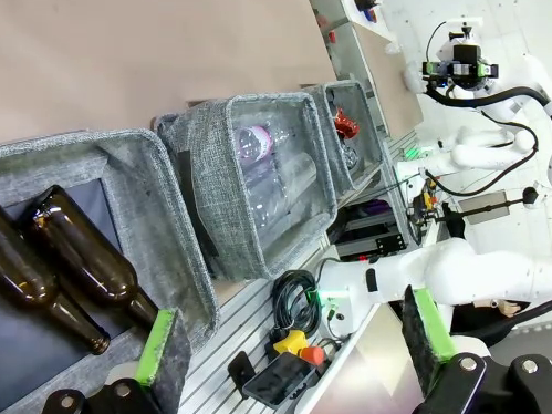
> Is the spot at (39, 331) more distant from the camera than 24 inches?
1. No
2. Yes
1. No
> How far is the spot at (460, 155) from where the picture was taken?
1. 138.0 inches
2. 451.6 inches
3. 249.6 inches
4. 76.3 inches
4. 76.3 inches
> Looking at this photo, what's the depth of the spot at (262, 121)?
1. 39.0 inches
2. 24.4 inches
2. 24.4 inches
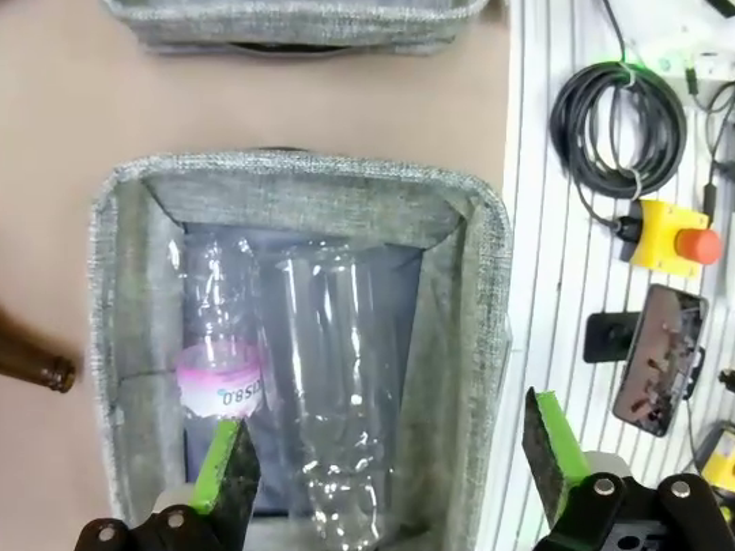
> Is the spot at (594, 234) more distant from the camera than 39 inches?
1. No
2. Yes
1. No
> How far is the spot at (595, 226) from where the picture was taken?
1. 29.2 inches
2. 8.8 inches
3. 13.1 inches
4. 19.5 inches
4. 19.5 inches
> Looking at this photo, what's the depth of the spot at (67, 150)?
1. 11.9 inches
2. 24.0 inches
3. 5.9 inches
1. 11.9 inches
